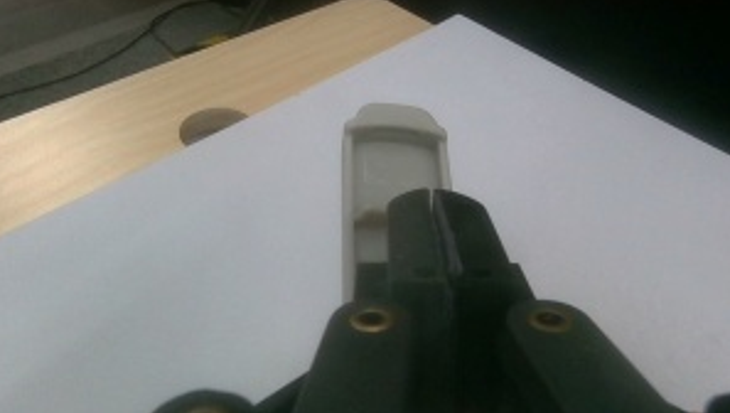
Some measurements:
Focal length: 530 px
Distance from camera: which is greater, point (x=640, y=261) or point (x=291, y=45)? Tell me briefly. point (x=291, y=45)
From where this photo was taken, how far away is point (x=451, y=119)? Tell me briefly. Depth: 36.2 centimeters.
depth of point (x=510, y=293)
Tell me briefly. Close to 7.9 centimeters.
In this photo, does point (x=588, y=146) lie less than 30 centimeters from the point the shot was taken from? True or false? False
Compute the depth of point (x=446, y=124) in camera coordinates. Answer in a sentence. It's roughly 35.7 centimeters from the lens.
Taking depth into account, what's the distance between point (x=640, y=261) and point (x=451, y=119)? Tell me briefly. Approximately 14.8 centimeters.
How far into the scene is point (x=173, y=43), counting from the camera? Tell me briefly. 156.5 centimeters, roughly.
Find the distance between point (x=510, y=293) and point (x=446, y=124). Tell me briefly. approx 28.8 centimeters
